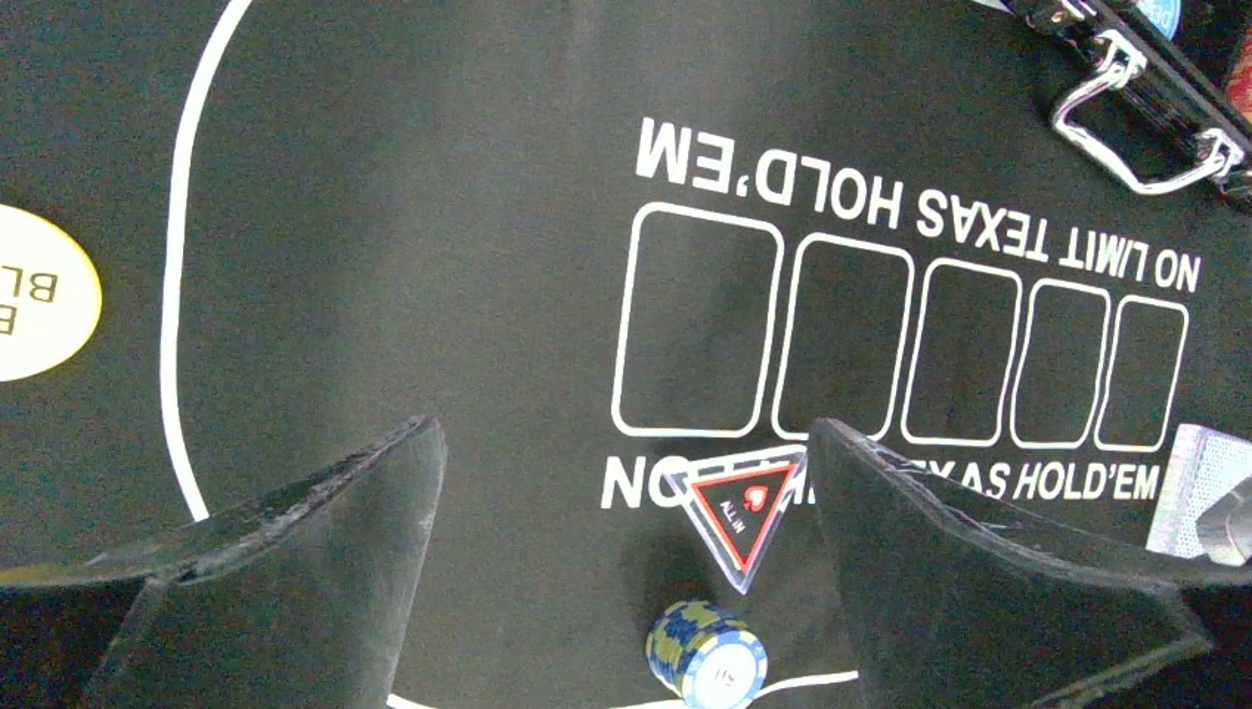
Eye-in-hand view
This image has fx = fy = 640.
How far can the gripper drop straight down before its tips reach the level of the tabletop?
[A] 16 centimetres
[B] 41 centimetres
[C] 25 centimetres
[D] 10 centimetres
D
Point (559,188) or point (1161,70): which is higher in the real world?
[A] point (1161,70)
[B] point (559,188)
A
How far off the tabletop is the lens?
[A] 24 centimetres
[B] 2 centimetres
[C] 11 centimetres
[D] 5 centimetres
A
